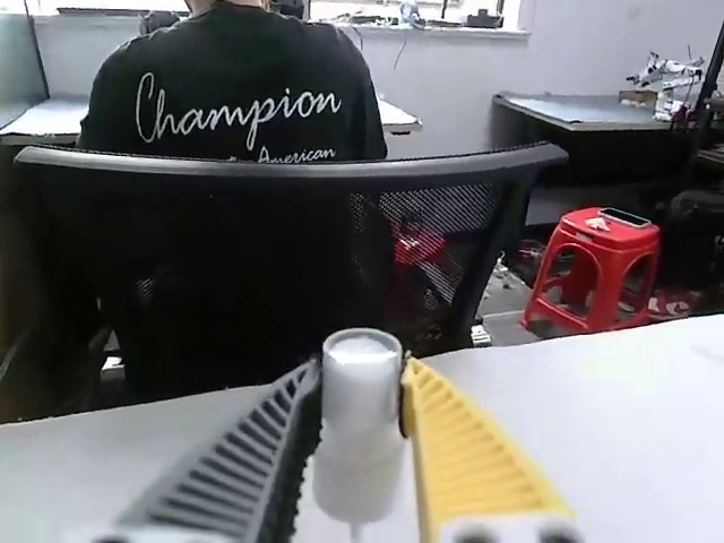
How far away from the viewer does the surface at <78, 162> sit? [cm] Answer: 39.8 cm
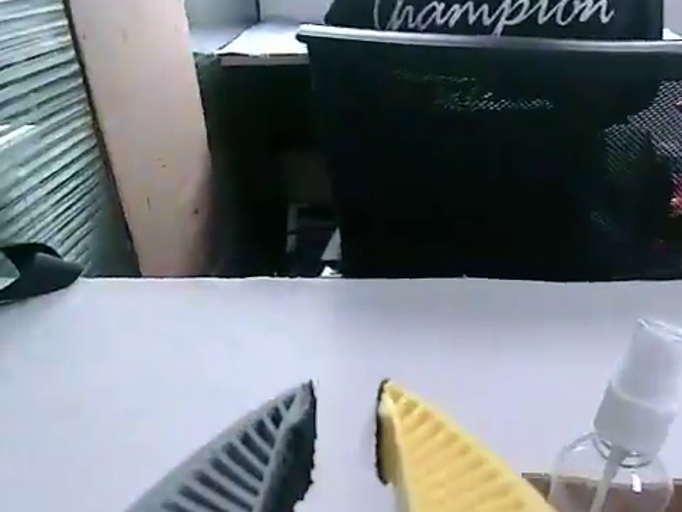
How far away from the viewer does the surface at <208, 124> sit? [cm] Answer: 152.2 cm
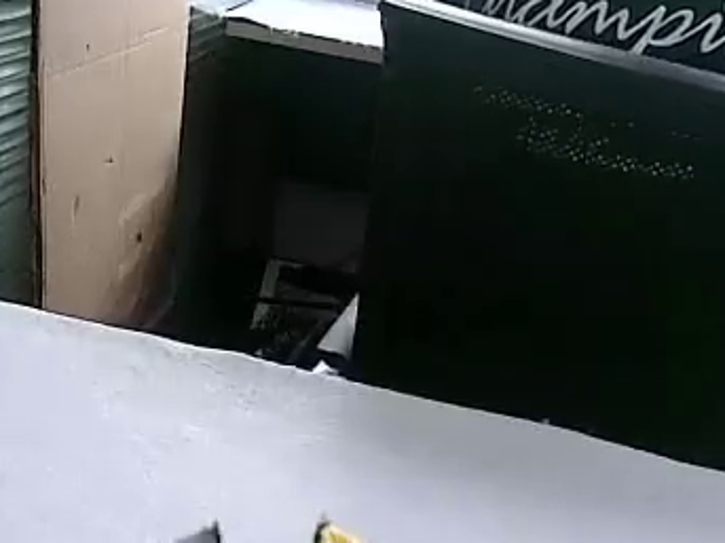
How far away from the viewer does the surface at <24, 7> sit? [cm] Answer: 101.0 cm
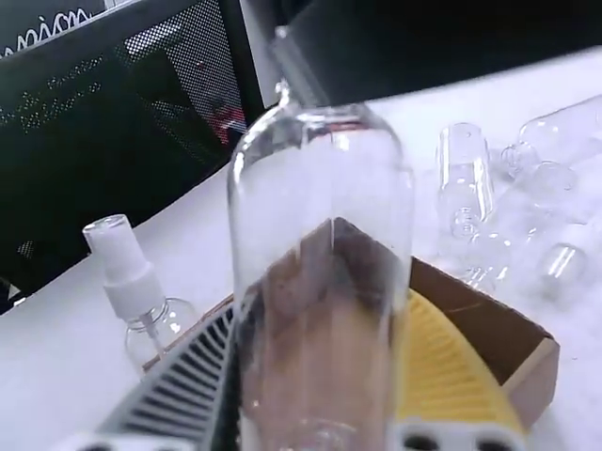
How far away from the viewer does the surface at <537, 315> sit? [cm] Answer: 24.6 cm
